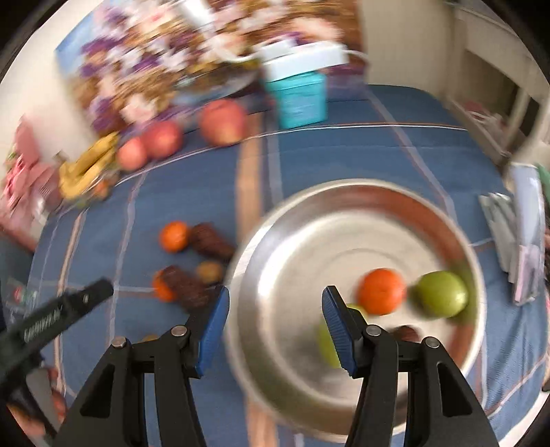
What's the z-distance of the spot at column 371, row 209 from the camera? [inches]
7.7 in
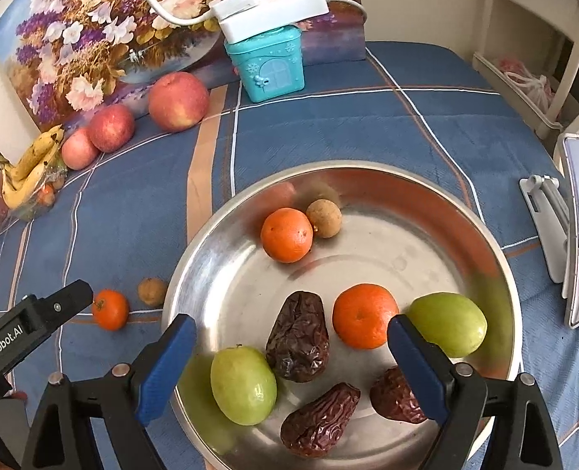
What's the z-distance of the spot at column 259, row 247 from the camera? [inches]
7.3 in
